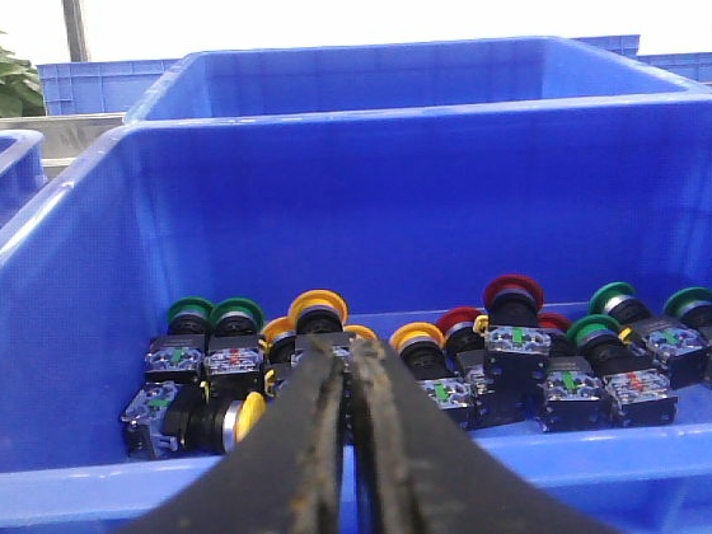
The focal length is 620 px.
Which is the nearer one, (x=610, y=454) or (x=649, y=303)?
(x=610, y=454)

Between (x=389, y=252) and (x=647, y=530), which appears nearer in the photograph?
(x=647, y=530)

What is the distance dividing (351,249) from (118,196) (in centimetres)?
16.7

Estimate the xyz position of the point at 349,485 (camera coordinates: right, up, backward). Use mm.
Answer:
(-2, -51, -149)

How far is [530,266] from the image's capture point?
480 mm

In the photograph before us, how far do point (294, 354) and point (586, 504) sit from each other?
21.5 centimetres

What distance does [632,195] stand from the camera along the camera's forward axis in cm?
45.8

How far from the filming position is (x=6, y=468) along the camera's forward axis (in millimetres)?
234

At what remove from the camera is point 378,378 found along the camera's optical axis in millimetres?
102

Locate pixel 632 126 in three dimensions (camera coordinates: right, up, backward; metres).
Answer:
(0.191, 0.097, -0.433)

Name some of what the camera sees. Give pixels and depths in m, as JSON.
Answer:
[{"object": "blue crate", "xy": [51, 485], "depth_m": 0.162}]

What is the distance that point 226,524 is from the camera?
60mm

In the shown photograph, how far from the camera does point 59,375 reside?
0.282 metres

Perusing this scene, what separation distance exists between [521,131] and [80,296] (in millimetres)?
298

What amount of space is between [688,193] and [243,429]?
0.353 meters

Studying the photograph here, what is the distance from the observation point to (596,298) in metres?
0.450

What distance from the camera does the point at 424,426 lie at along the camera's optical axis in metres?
0.083

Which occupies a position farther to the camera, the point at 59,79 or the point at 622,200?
the point at 59,79
